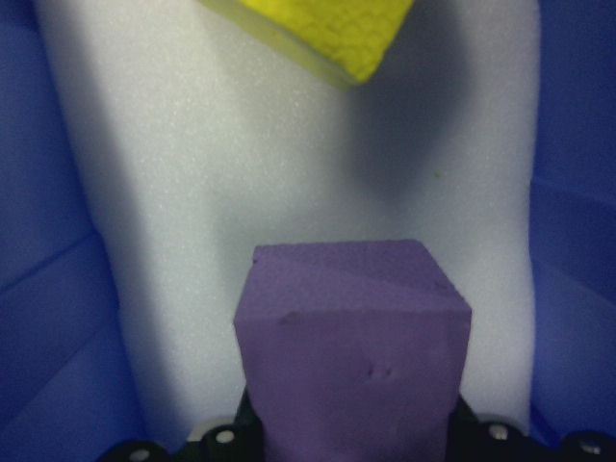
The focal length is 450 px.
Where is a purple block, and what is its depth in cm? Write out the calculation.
Location: (352, 338)
Edge pixels: (240, 351), (466, 351)
Apparent size = 466 − 240 = 226 px
Real size ≈ 5.7 cm
Depth = focal length × real size / apparent size = 450 × 5.7 / 226 = 11.3 cm
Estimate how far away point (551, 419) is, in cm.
18.5
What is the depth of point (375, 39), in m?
0.097
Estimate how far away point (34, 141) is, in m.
0.143
